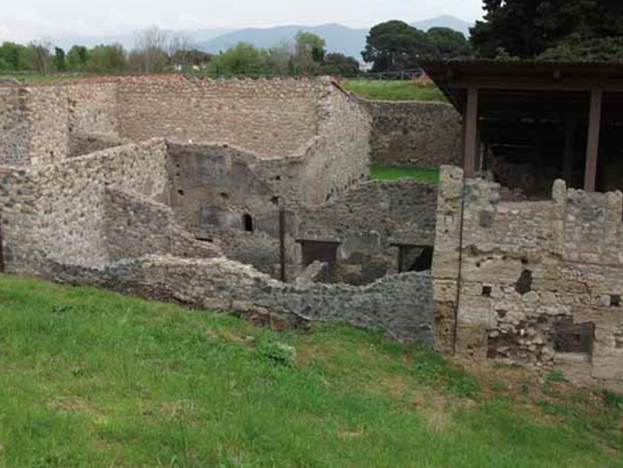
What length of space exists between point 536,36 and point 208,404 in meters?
19.7

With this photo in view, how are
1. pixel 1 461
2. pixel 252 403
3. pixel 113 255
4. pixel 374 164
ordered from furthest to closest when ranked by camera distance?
1. pixel 374 164
2. pixel 113 255
3. pixel 252 403
4. pixel 1 461

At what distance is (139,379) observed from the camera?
8.79m

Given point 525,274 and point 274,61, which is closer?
point 525,274

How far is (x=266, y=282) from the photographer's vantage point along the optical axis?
45.5 feet

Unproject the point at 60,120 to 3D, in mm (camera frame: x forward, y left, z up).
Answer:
(20661, 6866, 3102)

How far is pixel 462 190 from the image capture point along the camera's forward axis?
12176mm

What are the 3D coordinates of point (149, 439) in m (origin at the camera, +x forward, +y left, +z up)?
(7.06, 1.51, -1.91)

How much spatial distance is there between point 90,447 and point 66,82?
16.9 m

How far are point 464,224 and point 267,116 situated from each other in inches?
427

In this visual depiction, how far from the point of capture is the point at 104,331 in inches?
412

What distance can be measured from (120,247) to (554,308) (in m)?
9.14

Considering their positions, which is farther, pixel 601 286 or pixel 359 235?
pixel 359 235

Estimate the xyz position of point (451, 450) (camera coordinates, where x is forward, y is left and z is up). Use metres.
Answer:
(8.86, -1.63, -2.52)

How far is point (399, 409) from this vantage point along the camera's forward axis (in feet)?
33.7

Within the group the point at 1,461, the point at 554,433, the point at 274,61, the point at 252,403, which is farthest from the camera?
the point at 274,61

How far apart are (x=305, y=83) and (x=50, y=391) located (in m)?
15.1

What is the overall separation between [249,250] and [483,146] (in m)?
8.78

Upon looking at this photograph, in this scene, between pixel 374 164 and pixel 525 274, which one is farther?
pixel 374 164

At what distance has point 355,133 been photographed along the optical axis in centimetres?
2530

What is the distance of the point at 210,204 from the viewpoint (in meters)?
19.2

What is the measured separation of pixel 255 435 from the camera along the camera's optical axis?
7.67m

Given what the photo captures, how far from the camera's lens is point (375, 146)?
34.1 metres
